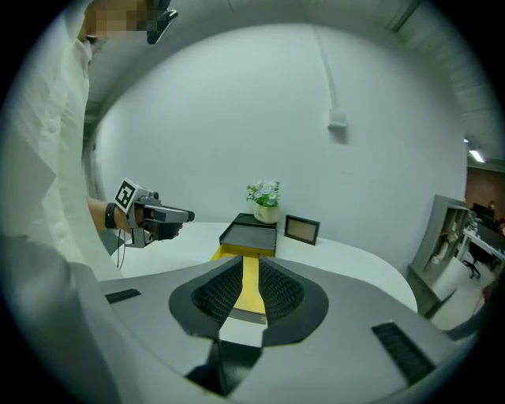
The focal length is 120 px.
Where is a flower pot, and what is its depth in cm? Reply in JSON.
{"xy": [267, 215], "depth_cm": 51.2}
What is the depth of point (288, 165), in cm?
57.2
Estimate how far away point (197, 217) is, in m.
0.771
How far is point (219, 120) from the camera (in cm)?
58.8
